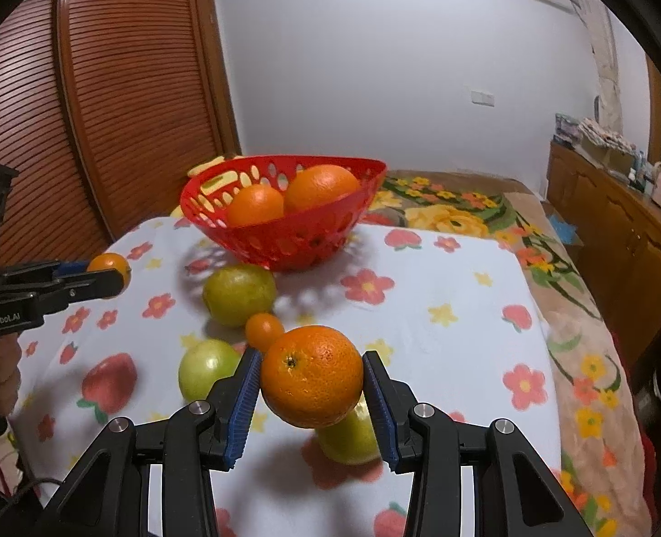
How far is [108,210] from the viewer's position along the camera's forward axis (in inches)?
27.47

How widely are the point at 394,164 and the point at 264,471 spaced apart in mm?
2157

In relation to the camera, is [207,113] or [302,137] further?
[302,137]

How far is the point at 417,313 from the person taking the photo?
25.1 cm

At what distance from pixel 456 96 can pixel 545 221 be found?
117.4 centimetres

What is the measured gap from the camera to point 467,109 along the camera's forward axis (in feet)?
5.191

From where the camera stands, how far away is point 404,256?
32.5cm

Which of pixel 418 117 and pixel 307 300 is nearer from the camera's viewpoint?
pixel 307 300

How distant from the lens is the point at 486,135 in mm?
1650

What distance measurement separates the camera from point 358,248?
0.344 metres

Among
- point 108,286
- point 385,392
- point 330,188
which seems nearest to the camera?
point 385,392

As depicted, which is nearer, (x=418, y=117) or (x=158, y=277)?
(x=158, y=277)

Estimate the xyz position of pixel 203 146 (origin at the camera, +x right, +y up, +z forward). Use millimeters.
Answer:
(-575, 572, 1113)

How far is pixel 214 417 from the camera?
0.069 m

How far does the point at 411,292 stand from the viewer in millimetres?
275

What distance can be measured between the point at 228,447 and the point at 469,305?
0.826 feet

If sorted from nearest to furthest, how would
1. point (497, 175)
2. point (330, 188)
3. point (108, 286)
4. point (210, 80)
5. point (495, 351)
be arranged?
point (108, 286) → point (495, 351) → point (330, 188) → point (210, 80) → point (497, 175)

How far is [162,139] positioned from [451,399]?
1.191m

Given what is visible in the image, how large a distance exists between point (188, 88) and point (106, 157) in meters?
0.524

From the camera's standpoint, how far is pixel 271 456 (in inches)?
5.99

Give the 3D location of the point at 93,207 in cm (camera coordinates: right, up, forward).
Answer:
(-77.7, 21.8, 66.4)

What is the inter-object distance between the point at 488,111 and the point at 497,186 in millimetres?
871

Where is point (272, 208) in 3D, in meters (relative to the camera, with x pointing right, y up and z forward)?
(-0.066, 0.070, 0.316)
